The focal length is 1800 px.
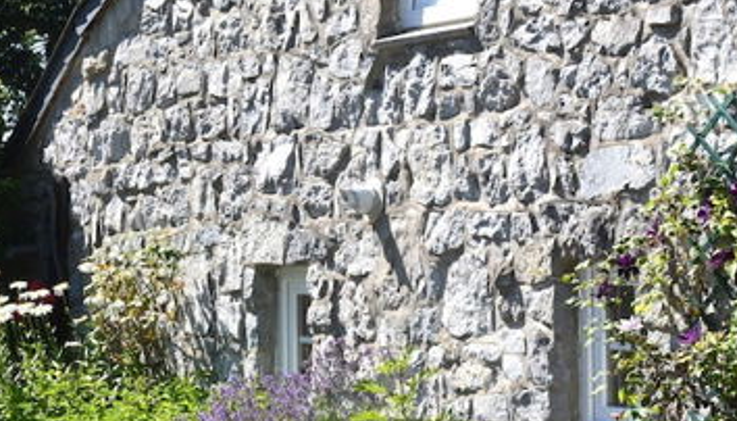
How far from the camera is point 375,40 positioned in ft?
30.7

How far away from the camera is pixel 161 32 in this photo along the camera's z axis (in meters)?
11.5

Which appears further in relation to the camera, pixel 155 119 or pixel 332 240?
pixel 155 119

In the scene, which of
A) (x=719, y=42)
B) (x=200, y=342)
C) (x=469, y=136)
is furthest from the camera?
(x=200, y=342)

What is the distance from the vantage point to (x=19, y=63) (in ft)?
83.8

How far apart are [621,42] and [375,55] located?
188cm

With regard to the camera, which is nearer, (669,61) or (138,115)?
(669,61)

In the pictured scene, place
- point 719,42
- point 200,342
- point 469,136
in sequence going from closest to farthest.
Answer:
point 719,42
point 469,136
point 200,342

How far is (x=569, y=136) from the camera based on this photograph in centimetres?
807

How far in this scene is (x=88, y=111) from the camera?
1239cm

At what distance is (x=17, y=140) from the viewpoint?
13495 mm

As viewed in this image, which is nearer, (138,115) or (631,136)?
(631,136)

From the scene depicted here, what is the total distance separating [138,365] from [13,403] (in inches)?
32.2

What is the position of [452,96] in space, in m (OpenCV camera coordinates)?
(0.41, -0.55, 8.82)

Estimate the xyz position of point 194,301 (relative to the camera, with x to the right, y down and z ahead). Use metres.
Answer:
(-1.06, 0.55, 11.00)

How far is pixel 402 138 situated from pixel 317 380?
1.29 m

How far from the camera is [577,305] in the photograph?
797 cm

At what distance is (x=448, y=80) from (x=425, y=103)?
21 centimetres

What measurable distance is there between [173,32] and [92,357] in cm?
214

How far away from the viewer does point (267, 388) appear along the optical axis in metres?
9.34

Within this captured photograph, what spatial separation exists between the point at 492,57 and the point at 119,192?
413 centimetres

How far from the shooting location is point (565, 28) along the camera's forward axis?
26.7ft

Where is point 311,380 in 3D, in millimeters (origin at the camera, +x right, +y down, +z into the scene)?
(-293, 869, 9247)
